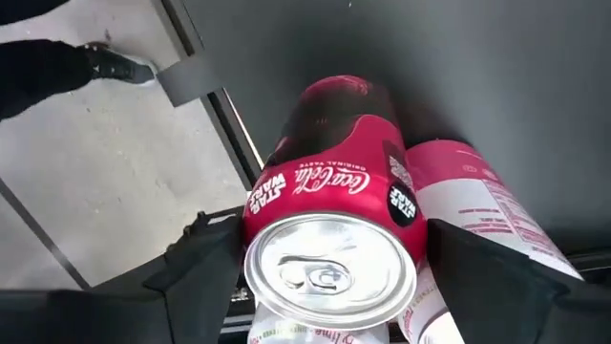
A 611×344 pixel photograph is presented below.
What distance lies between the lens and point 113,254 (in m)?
1.399

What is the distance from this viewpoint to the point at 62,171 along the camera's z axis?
1.203m

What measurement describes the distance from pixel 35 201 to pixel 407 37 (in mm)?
1666

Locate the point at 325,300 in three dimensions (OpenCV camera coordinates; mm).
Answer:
(6, 40, 98)

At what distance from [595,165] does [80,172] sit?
1.454 metres

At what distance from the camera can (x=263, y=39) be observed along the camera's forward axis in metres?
0.188

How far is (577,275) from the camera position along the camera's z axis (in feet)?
0.336

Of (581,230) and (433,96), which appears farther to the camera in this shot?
(581,230)

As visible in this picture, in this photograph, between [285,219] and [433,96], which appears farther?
[433,96]

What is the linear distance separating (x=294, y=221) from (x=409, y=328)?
0.066 meters

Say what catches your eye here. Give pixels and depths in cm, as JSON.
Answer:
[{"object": "pink can", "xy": [483, 215], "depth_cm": 12.2}, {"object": "red cola can", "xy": [329, 220], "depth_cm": 8.4}]

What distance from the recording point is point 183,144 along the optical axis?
1.042 metres

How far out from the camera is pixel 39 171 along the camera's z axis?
48.08 inches

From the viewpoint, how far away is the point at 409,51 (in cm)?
17.8

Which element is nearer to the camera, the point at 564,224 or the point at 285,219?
the point at 285,219

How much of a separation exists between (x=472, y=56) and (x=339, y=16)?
0.079 meters

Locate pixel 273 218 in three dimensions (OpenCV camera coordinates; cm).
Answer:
(-0.9, 1.3, 8.9)

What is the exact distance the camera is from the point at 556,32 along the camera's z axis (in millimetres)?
163
